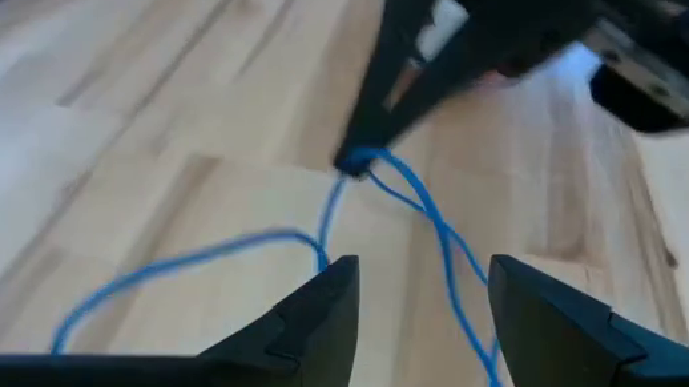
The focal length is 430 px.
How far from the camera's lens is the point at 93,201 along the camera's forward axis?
216 mm

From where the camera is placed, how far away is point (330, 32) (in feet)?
1.026

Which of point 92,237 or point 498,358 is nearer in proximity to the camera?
point 498,358

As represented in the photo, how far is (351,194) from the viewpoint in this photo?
0.736 ft

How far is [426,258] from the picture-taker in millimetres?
202

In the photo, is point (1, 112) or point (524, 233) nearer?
point (524, 233)

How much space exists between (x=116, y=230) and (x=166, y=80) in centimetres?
11.0

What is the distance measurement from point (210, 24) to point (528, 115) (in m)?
0.228

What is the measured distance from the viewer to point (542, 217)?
22.0cm

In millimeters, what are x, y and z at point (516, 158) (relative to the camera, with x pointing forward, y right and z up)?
(244, 101, 20)

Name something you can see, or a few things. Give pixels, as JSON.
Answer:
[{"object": "cord", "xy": [397, 196]}]

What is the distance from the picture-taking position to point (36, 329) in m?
0.177

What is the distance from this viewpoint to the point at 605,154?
25.0 centimetres

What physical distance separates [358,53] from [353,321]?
242 millimetres

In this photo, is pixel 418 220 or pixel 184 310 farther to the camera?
pixel 418 220

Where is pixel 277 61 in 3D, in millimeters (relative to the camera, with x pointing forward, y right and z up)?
(289, -44, 87)

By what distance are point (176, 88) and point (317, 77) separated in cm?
8.6

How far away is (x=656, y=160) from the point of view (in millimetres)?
249
